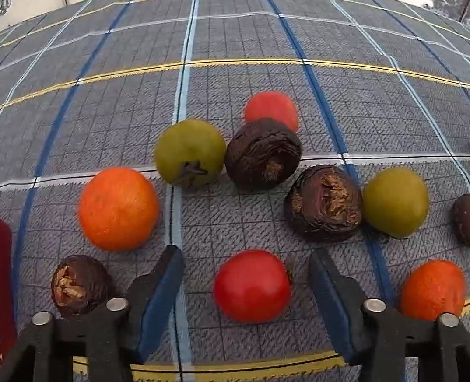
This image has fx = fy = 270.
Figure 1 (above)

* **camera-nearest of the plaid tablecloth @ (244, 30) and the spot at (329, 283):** spot at (329, 283)
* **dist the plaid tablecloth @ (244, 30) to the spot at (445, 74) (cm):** 24.6
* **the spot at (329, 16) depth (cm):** 27.8
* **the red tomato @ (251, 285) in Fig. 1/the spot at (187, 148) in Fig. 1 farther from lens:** spot at (187, 148) in Fig. 1
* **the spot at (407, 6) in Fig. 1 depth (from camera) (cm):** 36.8
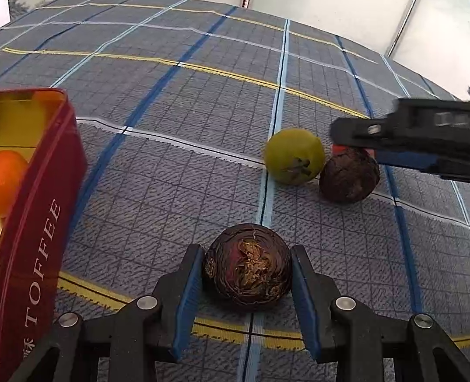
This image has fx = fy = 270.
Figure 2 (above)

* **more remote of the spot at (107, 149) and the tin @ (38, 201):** spot at (107, 149)
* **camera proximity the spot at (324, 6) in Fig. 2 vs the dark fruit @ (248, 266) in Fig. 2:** dark fruit @ (248, 266) in Fig. 2
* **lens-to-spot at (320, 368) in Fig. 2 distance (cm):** 10.2
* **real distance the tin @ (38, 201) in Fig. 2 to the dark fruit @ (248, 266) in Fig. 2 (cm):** 9.2
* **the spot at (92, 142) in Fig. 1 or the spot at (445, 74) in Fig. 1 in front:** spot at (92, 142) in Fig. 1
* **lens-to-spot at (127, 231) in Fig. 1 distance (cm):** 11.0
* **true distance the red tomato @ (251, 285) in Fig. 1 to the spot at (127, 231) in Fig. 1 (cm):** 5.7
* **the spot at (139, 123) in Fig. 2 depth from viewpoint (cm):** 18.2
